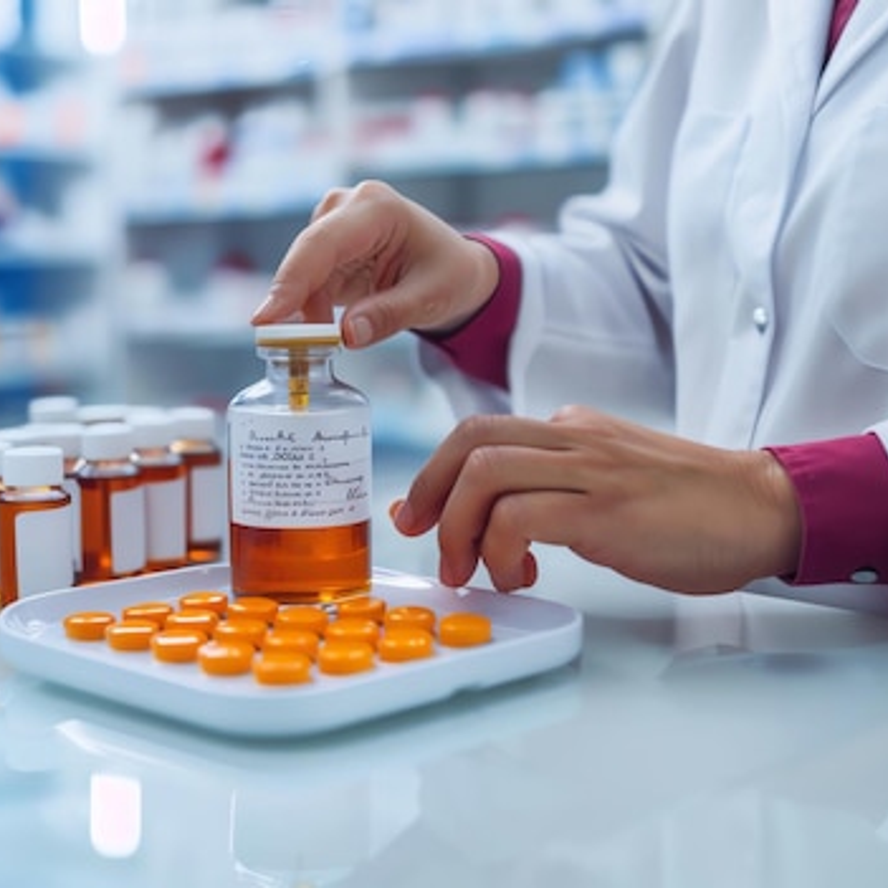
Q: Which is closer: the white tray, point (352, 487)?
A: the white tray
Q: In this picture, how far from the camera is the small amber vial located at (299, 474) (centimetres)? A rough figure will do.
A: 98 cm
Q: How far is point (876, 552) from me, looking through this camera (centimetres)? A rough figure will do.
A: 100 cm
